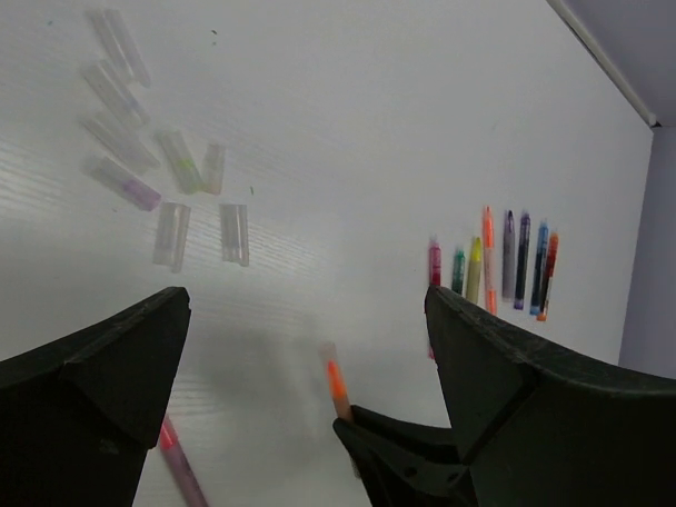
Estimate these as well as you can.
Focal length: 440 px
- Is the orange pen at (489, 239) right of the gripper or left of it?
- right
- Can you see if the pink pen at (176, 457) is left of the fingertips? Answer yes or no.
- yes
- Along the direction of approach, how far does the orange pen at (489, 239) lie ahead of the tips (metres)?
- approx. 0.220 metres
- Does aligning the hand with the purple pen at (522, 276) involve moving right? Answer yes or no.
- yes
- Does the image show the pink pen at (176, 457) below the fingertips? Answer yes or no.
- yes
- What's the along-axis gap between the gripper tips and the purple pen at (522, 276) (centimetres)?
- approx. 21.4 centimetres
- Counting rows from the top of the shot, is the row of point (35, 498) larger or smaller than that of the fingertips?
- larger
